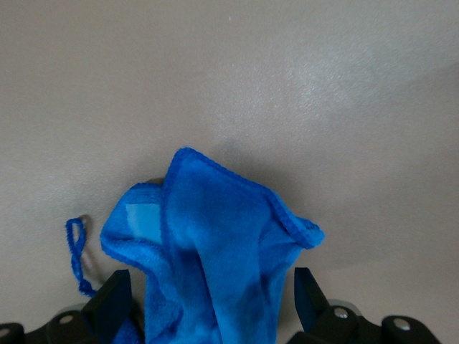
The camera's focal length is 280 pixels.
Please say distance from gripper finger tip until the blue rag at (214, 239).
39mm
